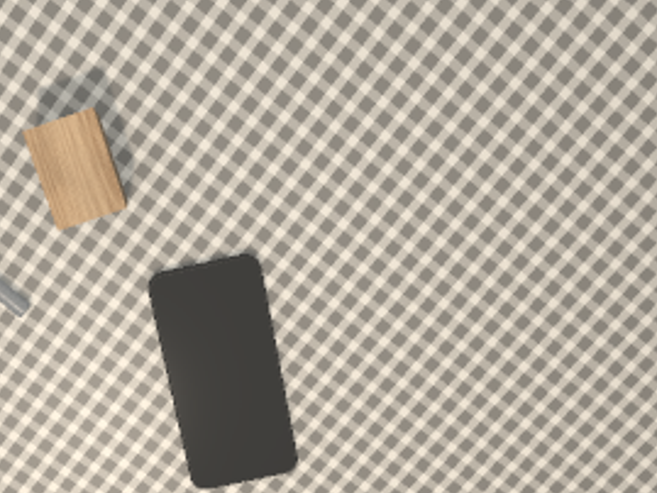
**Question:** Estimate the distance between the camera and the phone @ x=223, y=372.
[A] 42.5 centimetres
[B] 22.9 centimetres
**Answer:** A

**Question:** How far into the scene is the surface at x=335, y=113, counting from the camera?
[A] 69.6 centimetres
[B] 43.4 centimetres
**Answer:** B

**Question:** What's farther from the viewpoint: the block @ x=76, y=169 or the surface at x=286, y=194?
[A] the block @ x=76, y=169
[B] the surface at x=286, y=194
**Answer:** B

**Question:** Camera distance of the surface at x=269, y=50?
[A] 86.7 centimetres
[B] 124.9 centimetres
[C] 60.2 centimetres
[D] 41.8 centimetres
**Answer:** D

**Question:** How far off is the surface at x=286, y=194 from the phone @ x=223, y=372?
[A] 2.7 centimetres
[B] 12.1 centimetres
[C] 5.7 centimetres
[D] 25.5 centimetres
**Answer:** B

